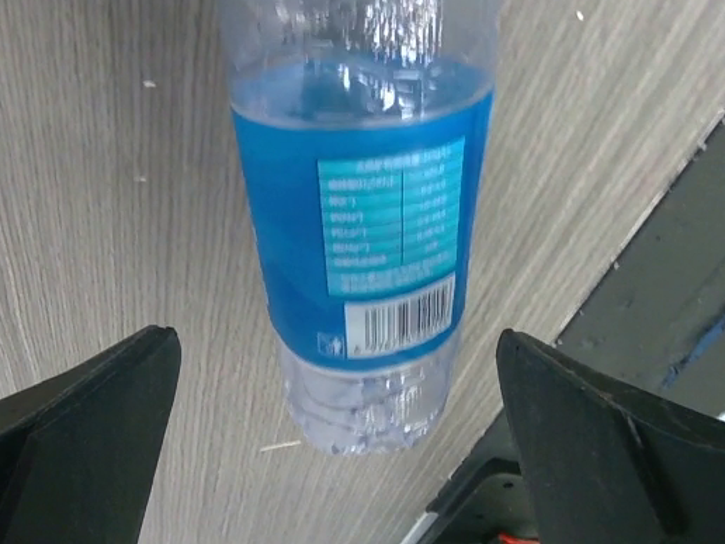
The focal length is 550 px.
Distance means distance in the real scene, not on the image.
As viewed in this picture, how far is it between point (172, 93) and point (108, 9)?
27 millimetres

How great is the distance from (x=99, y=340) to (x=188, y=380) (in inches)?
1.73

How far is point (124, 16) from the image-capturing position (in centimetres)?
14.9

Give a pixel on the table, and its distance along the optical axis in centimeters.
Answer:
(55, 125), 17.1 centimeters

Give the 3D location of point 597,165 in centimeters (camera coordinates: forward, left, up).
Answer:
(18.3, -7.8, 3.5)

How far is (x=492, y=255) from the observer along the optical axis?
0.208 meters

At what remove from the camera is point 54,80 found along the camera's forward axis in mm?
161

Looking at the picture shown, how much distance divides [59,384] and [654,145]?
179 mm

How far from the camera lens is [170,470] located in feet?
1.028

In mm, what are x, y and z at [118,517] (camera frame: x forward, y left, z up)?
(110, 49, -50)

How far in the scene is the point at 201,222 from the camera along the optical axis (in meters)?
0.197

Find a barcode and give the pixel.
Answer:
(394, 321)

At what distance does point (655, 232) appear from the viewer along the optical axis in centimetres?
20.1

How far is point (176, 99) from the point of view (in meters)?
0.166

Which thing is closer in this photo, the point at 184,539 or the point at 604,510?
the point at 604,510

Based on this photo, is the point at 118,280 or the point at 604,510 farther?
the point at 118,280

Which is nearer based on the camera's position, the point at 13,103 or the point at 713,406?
the point at 13,103

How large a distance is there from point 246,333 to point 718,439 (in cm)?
19.0

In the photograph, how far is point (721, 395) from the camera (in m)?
0.264
